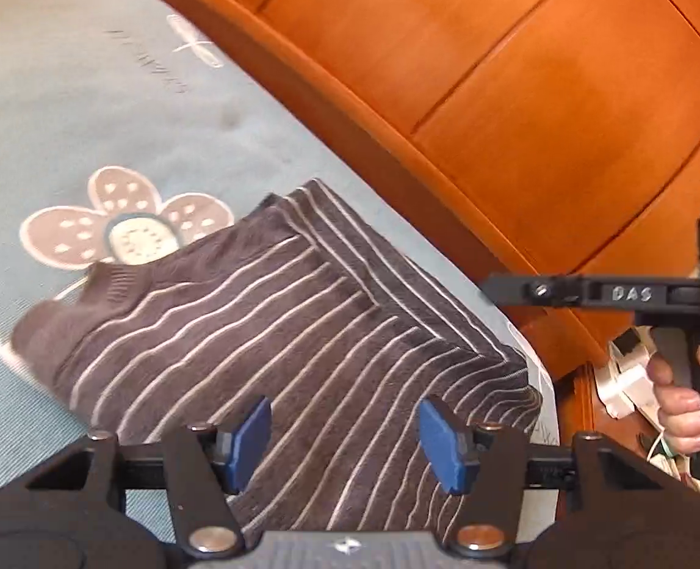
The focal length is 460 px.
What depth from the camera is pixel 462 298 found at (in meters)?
0.509

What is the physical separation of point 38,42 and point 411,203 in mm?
456

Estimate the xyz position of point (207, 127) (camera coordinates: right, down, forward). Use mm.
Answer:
(-138, -154, 409)

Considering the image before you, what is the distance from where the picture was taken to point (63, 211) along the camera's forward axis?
0.257m

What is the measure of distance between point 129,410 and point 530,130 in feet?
1.546

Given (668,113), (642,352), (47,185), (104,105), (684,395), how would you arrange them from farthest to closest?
(642,352)
(668,113)
(104,105)
(47,185)
(684,395)

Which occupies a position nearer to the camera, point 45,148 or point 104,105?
point 45,148

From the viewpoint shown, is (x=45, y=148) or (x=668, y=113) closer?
(x=45, y=148)

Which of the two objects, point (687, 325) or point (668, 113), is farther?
point (668, 113)

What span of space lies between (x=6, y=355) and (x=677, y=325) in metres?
0.368

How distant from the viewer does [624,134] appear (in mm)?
428

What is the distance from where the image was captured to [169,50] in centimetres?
45.3

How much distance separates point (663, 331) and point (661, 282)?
43 millimetres

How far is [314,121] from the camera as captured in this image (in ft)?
1.727

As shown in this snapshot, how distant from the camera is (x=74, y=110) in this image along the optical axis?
310mm

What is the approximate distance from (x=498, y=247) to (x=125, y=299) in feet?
1.325

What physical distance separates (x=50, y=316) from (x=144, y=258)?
9.4cm

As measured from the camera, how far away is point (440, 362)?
35.2cm

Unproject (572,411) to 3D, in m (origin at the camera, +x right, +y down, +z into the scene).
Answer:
(0.288, 0.162, 0.520)

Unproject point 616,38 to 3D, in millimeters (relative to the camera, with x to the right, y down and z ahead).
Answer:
(299, -279, 392)

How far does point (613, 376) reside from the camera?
21.43 inches

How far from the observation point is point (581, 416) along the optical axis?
0.505 m

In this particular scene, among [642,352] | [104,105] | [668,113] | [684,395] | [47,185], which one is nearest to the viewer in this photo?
[684,395]
